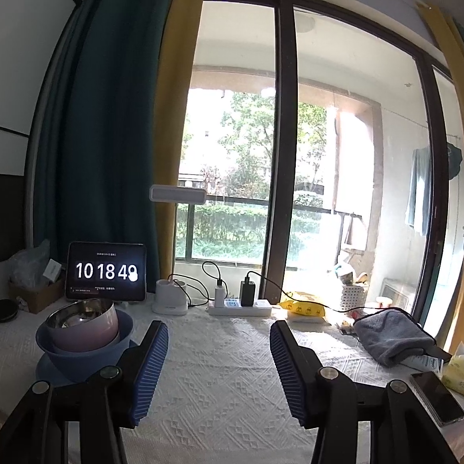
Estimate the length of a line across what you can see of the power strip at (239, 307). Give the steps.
True size ≈ 18.8 cm
Edges: (208, 307), (272, 307)
Apparent size = 272 - 208 = 64 px
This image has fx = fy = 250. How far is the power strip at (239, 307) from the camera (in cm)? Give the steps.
Distance = focal length × true size / apparent size = 250 × 18.8 / 64 = 73.4 cm
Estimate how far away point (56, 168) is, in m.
0.628
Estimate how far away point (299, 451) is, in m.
0.244
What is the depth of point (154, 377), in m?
0.090
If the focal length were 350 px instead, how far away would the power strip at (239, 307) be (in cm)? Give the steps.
Distance = focal length × true size / apparent size = 350 × 18.8 / 64 = 102.8 cm
